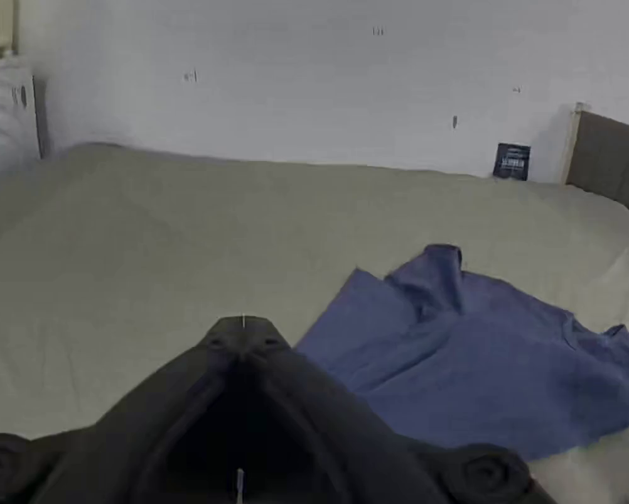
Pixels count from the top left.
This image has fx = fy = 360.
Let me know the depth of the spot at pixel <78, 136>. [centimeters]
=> 112.0 centimeters
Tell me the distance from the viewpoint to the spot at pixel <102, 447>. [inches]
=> 2.1 inches
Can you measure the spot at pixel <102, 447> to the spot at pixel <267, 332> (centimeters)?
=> 5.9 centimeters
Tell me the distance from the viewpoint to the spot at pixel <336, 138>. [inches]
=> 47.8 inches
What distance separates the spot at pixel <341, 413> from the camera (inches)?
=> 2.9 inches
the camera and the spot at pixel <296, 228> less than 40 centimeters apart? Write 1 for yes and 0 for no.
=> 0
